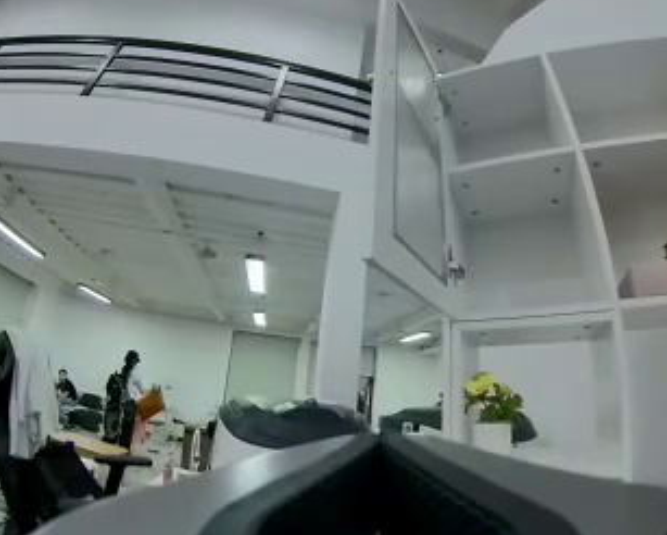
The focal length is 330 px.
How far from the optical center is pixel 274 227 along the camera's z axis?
321.3 cm

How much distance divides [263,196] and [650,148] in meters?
2.24

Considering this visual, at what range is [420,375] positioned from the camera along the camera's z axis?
21.247 feet

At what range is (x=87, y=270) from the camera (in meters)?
4.88

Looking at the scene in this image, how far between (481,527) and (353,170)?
2.30 m

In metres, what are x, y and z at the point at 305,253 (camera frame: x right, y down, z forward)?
(-0.315, -0.157, 3.662)

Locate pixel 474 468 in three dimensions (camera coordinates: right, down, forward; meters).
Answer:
(0.036, 0.053, 0.073)

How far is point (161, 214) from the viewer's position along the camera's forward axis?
2872 mm

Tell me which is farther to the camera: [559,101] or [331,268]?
[331,268]

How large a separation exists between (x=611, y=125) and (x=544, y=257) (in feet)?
1.53

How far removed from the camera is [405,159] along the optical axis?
0.45 m

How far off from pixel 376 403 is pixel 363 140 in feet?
18.38

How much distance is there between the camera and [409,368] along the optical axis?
21.691 feet

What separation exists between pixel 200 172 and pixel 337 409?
71.56 inches

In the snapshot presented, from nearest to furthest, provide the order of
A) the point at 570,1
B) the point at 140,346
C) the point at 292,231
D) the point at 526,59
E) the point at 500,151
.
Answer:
the point at 526,59 < the point at 500,151 < the point at 570,1 < the point at 292,231 < the point at 140,346

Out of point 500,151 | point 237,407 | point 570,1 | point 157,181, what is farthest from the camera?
point 157,181

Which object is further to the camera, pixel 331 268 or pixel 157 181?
pixel 157 181

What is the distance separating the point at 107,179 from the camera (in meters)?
2.59

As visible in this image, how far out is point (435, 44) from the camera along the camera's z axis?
340.9 centimetres

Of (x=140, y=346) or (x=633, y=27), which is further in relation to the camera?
(x=140, y=346)

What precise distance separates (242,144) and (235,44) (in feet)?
4.98

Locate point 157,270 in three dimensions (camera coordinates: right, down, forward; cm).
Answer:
(-252.7, 3.6, 452.4)

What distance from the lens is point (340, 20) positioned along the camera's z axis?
328.4cm
